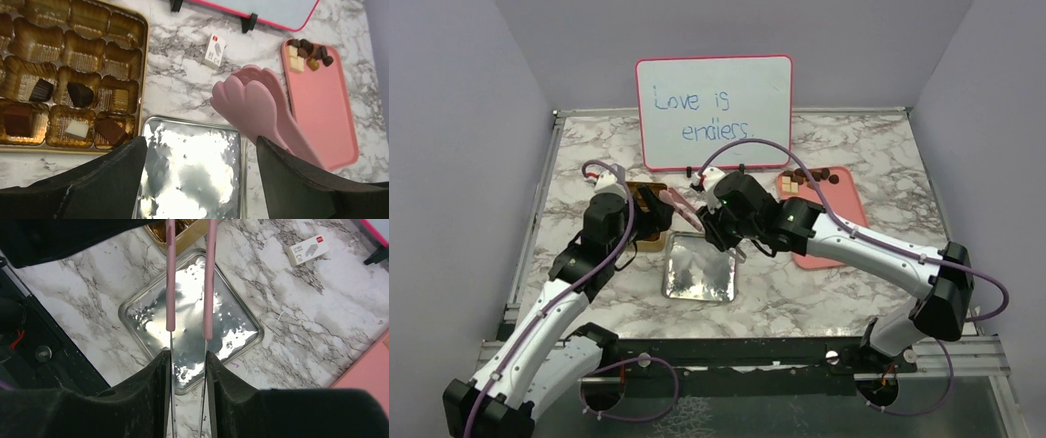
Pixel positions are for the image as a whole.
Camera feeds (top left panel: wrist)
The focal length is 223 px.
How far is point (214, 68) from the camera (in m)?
0.39
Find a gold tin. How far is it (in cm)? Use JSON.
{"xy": [142, 74], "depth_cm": 27.6}
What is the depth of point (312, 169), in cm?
9.0
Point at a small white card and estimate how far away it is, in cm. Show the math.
Pixel: (215, 50)
Edge pixels: (209, 67), (219, 37)
Size in the image = √((219 − 209)² + (67 − 37)²) = 32 px
Real size ≈ 5.6 cm
Distance = focal length × real size ÷ size in the image = 223 × 5.6 ÷ 32 = 39.0 cm
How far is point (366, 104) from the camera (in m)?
0.65
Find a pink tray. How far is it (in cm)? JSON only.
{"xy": [320, 110], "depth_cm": 52.9}
